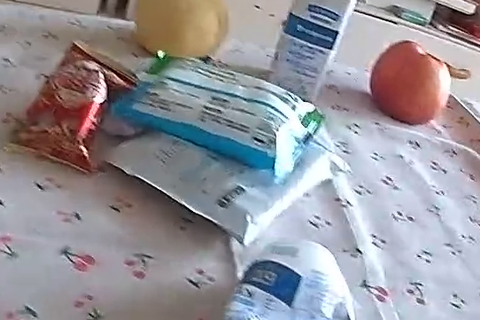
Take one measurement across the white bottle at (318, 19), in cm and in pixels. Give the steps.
Actual size ≈ 4.7 cm
Opposite edges: (291, 9), (345, 30)
Size in the image = sqrt((345 - 291)^2 + (30 - 9)^2) = 58 px
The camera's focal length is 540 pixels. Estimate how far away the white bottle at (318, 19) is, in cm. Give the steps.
Distance from the camera = focal length * actual size / size in the image = 540 * 4.7 / 58 = 43.8 cm
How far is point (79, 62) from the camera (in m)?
0.303
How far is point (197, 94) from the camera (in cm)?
31.4
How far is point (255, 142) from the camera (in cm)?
30.0
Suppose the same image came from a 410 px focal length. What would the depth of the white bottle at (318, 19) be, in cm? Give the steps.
Distance from the camera = focal length * actual size / size in the image = 410 * 4.7 / 58 = 33.2 cm
